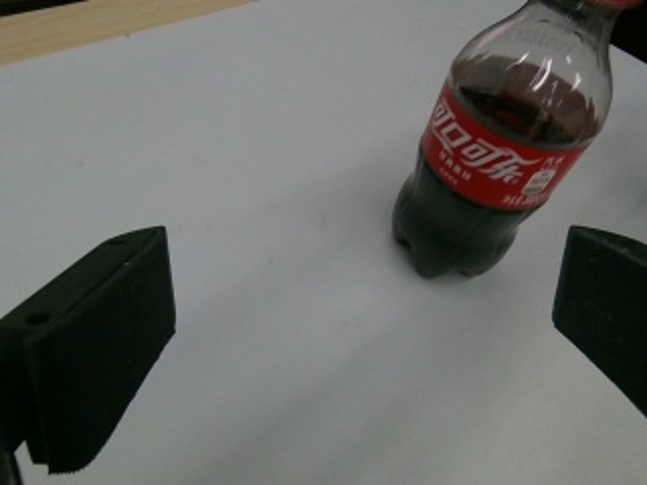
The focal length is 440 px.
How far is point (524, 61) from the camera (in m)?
0.155
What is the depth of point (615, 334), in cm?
8.4
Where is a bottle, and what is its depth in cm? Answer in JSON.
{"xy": [522, 108], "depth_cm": 15.6}
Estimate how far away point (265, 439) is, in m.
0.177
